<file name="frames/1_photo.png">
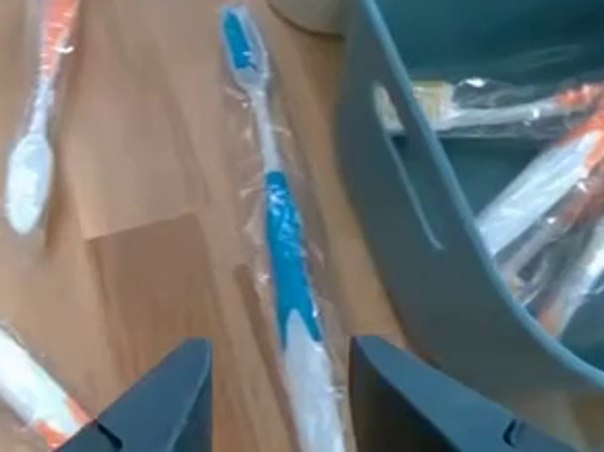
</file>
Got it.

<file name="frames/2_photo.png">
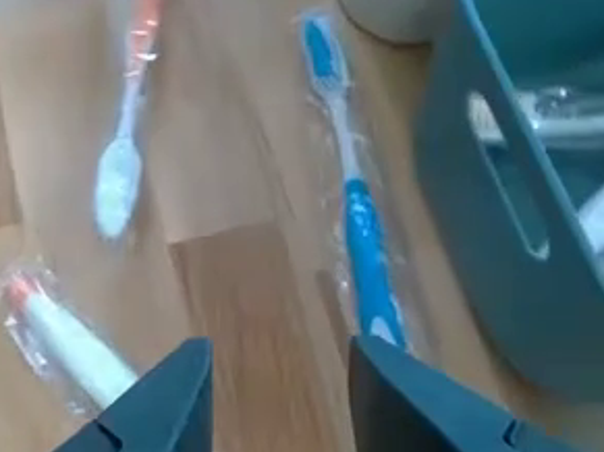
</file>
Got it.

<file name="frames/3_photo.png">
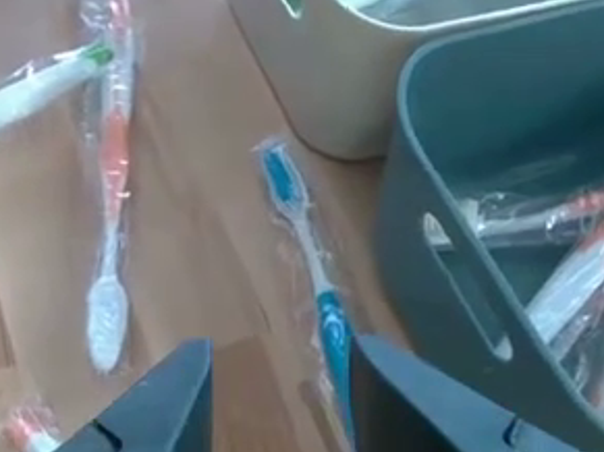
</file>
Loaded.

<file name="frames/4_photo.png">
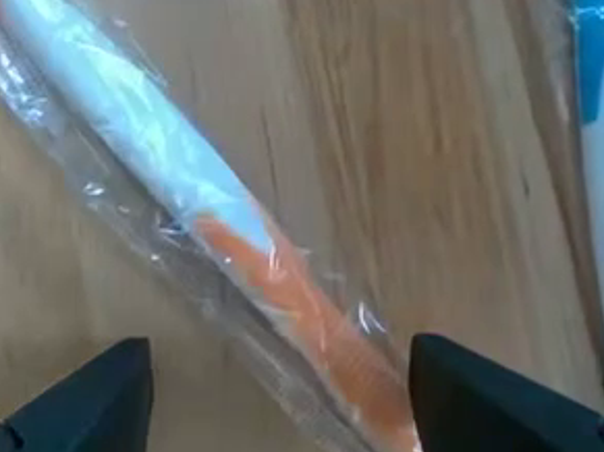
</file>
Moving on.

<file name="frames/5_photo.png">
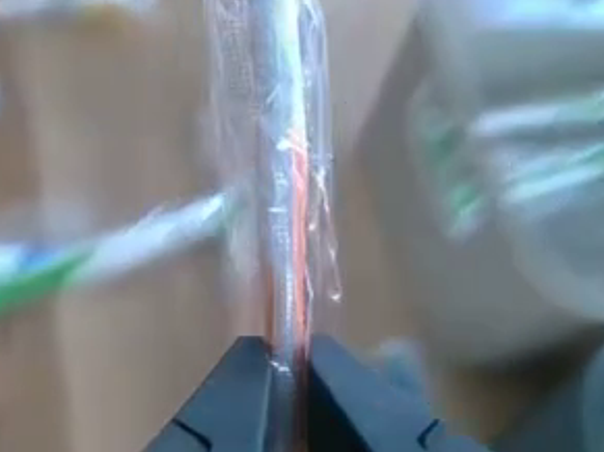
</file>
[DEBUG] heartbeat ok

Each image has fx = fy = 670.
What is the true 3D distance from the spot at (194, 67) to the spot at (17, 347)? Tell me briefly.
They're about 14.7 cm apart.
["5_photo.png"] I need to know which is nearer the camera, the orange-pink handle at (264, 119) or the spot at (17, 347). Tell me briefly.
The orange-pink handle at (264, 119) is closest.
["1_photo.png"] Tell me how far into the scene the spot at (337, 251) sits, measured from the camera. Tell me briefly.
22.6 cm or so.
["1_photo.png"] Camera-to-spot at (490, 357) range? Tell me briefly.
17.8 cm, roughly.
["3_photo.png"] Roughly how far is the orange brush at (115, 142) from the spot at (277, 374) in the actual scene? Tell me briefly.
Approximately 11.2 cm.
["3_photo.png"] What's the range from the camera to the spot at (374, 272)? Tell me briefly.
Close to 26.3 cm.
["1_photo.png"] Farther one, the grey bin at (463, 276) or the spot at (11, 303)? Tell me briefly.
That would be the spot at (11, 303).
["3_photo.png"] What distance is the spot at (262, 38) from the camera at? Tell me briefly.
The spot at (262, 38) sits about 29.5 cm away.
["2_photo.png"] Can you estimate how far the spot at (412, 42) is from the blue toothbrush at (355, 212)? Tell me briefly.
7.7 cm
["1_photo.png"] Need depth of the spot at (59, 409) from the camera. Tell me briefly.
Roughly 18.2 cm from the viewpoint.
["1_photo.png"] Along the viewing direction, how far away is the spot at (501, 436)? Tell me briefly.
Approximately 7.3 cm.
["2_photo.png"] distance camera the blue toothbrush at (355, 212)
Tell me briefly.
The camera is 22.9 cm from the blue toothbrush at (355, 212).
